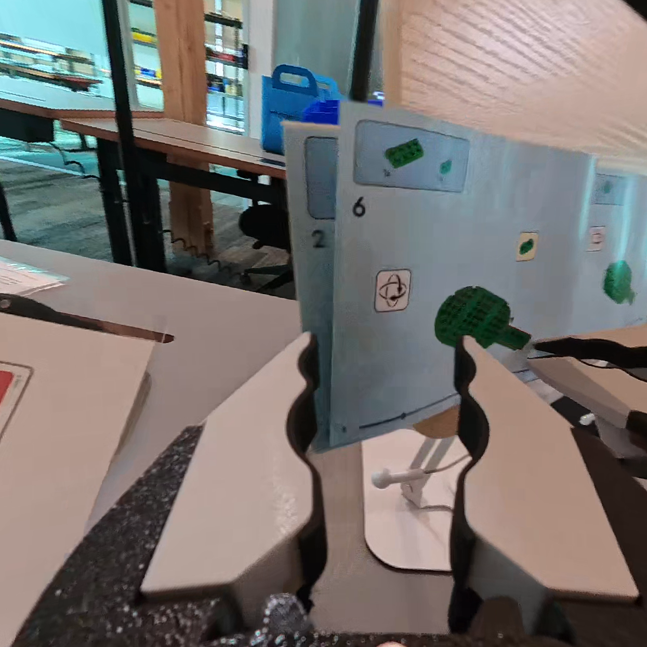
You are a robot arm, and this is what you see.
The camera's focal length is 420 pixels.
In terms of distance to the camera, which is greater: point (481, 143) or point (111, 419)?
point (111, 419)
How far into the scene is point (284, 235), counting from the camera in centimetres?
approx. 215.3 cm
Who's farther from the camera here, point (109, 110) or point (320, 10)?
point (320, 10)
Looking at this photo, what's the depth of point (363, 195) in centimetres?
approx. 16.0 cm
